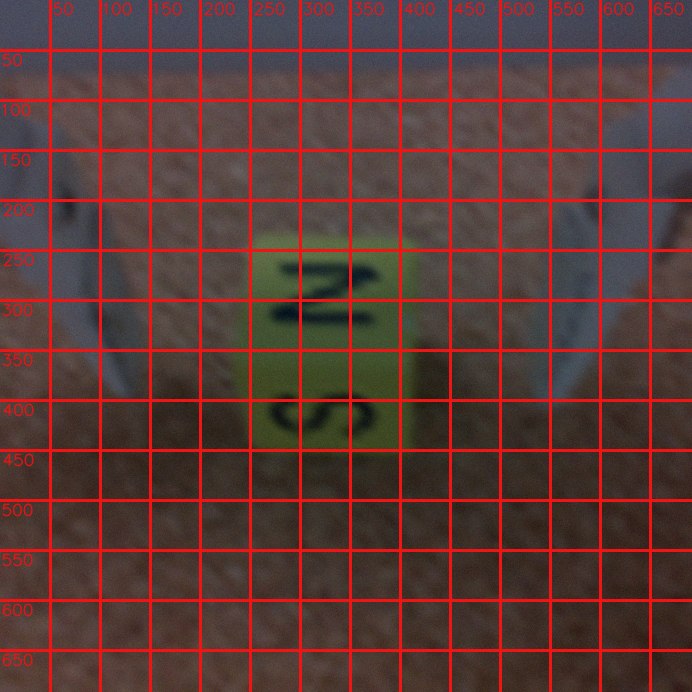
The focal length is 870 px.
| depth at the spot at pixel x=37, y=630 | 16.8 centimetres |
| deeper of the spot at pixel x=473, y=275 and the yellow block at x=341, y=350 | the spot at pixel x=473, y=275 |
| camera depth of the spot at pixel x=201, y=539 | 17.8 centimetres |
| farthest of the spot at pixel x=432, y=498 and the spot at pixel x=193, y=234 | the spot at pixel x=193, y=234 |
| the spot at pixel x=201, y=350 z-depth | 20.7 centimetres |
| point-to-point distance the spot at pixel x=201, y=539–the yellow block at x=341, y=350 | 5.1 centimetres |
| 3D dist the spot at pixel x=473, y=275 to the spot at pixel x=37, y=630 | 12.6 centimetres |
